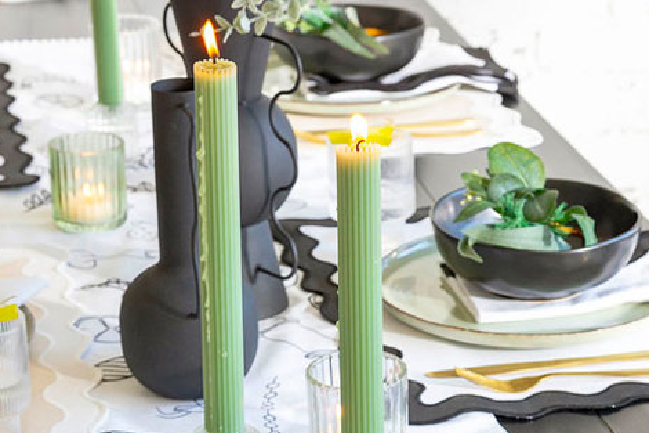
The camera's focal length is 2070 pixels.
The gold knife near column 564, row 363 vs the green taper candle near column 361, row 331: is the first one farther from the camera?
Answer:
Yes
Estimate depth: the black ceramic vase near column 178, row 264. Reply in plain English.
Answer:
Its depth is about 5.2ft.
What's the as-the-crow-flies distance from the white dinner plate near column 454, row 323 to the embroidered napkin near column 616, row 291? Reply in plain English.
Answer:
Around 0.5ft.
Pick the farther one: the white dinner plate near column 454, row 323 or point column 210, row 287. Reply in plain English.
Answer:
the white dinner plate near column 454, row 323
